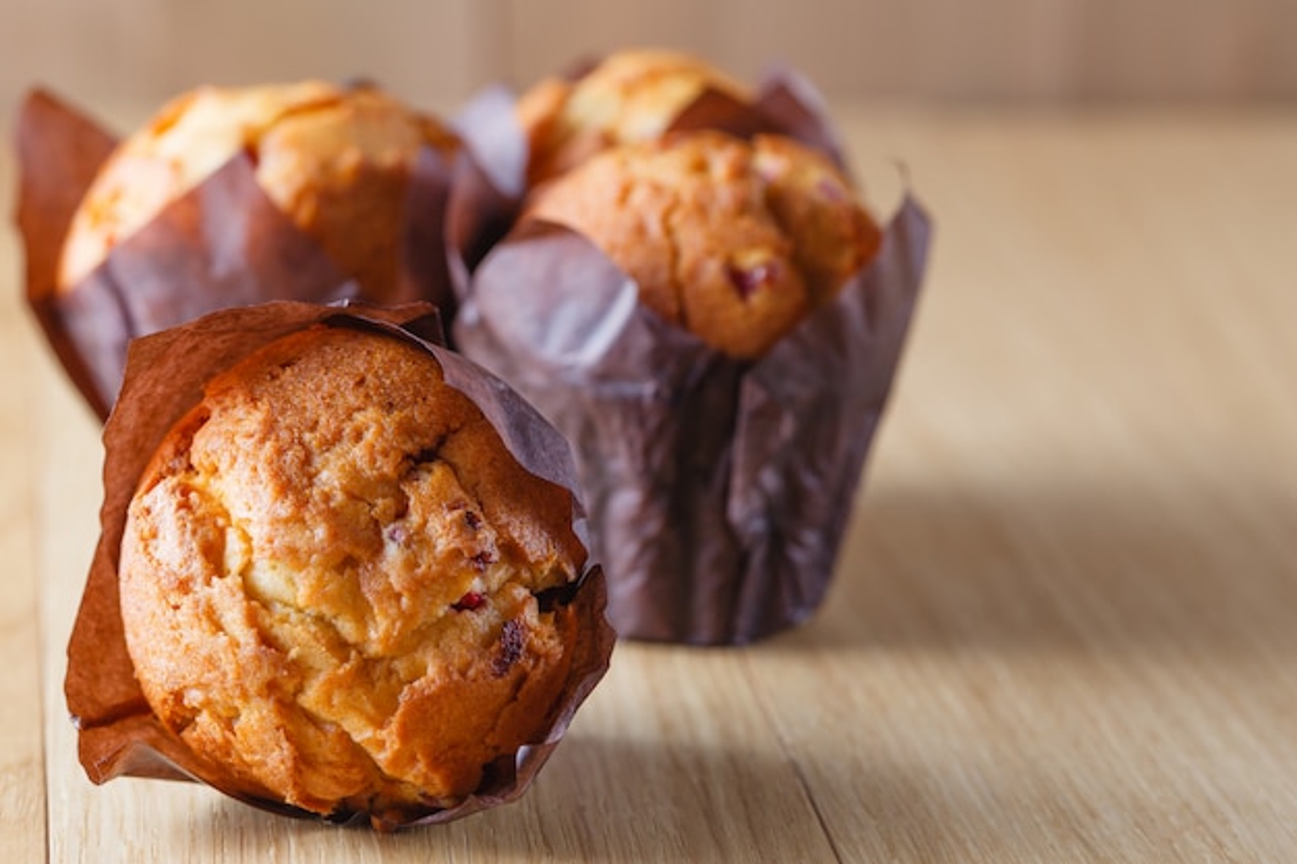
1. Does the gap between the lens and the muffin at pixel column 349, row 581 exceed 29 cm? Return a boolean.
True
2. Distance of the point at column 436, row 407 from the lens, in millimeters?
510 mm
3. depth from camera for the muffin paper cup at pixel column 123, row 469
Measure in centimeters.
51.8 cm
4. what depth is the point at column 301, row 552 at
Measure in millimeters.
493 mm
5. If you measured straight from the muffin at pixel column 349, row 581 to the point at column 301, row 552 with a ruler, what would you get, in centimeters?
0.9 cm
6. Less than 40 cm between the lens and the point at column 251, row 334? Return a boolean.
False
